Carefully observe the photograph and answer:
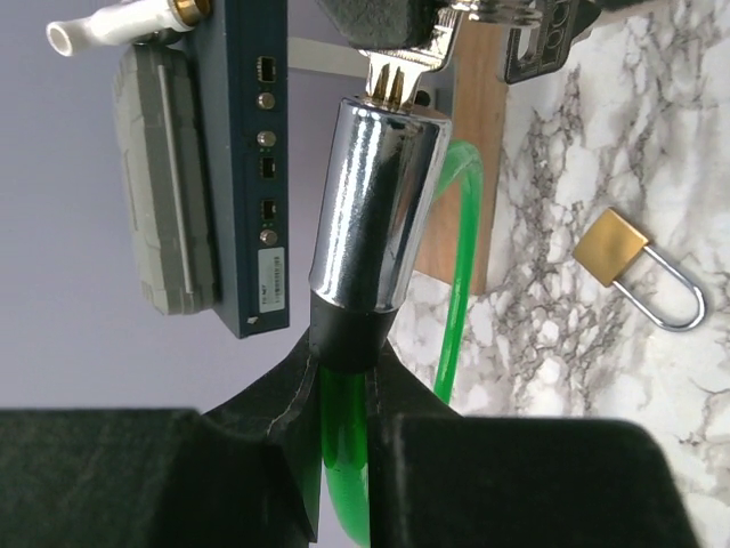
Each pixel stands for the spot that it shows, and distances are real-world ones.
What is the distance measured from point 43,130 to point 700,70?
24.39 inches

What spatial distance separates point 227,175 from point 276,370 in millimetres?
239

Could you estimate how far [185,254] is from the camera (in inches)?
13.10

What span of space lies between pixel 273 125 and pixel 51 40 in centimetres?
15.4

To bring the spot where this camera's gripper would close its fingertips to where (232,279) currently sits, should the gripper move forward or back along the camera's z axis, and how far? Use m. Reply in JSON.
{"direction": "forward", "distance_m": 0.182}

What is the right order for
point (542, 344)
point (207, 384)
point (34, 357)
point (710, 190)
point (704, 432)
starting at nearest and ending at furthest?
point (710, 190), point (704, 432), point (542, 344), point (34, 357), point (207, 384)

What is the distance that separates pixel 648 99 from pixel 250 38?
311mm

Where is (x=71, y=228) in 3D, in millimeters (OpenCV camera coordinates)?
(-349, -59, 520)

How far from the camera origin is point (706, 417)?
35.3cm

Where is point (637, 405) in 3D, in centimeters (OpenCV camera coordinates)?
(24.3, 11.4, 39.9)

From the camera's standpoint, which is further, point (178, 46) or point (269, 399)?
point (178, 46)

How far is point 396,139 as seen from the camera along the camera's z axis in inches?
3.12

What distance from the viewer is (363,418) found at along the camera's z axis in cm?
10.9

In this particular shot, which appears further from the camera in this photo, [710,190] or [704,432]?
[704,432]

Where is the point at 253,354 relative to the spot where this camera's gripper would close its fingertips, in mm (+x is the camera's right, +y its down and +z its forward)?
(-171, 97, 542)

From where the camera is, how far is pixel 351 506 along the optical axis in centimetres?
12.0

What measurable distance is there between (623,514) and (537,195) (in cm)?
46.8

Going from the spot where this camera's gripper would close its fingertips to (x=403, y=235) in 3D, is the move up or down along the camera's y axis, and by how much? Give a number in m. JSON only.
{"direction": "up", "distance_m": 0.027}

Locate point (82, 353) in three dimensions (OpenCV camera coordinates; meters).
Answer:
(-0.362, 0.094, 0.562)

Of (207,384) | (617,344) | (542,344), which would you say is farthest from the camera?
(207,384)

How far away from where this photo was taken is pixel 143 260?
0.365 m

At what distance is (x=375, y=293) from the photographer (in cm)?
9.3

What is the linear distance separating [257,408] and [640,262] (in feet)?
1.297

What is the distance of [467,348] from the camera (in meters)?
0.583

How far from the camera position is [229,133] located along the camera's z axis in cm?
29.2

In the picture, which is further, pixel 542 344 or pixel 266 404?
pixel 542 344

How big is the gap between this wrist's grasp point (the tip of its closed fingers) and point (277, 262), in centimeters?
20.2
